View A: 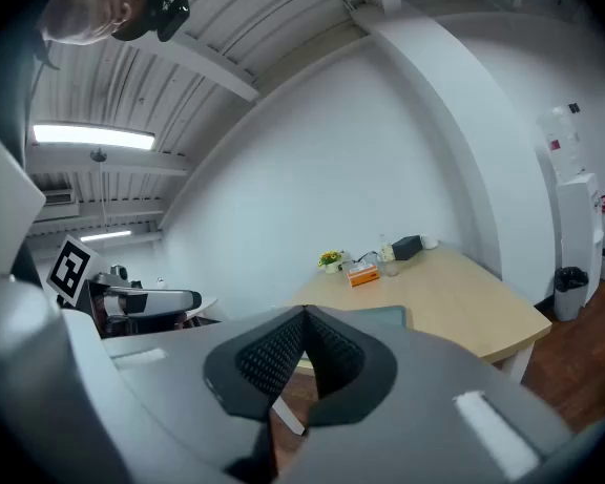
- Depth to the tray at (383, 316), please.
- about 46 cm
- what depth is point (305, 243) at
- about 141 cm
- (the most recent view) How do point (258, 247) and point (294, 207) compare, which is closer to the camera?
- point (294, 207)
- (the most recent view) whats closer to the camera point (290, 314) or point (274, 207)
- point (290, 314)
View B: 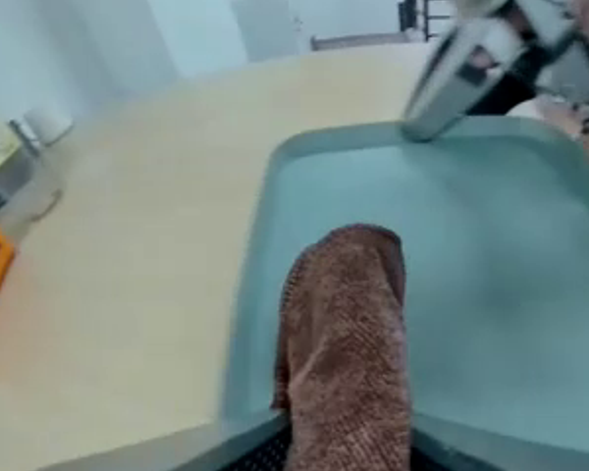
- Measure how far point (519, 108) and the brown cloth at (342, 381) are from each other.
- about 30 cm
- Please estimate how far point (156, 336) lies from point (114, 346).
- about 3 cm
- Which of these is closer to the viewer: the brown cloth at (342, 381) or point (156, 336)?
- the brown cloth at (342, 381)
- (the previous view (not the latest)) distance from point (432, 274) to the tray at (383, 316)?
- about 32 cm
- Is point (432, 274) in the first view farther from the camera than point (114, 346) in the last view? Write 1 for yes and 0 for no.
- 1
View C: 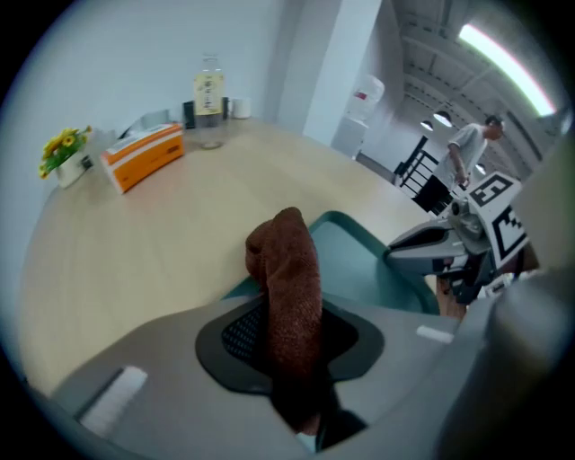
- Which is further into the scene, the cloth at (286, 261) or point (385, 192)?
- point (385, 192)
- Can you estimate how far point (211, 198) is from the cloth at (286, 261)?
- about 16 cm
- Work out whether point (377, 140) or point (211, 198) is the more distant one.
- point (377, 140)
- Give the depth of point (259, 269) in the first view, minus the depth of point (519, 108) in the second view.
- 151 cm
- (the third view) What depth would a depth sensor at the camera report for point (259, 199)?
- about 20 cm
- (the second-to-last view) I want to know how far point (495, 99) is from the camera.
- about 19 cm
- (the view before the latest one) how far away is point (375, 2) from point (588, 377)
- about 454 cm
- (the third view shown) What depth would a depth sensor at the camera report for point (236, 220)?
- about 17 cm
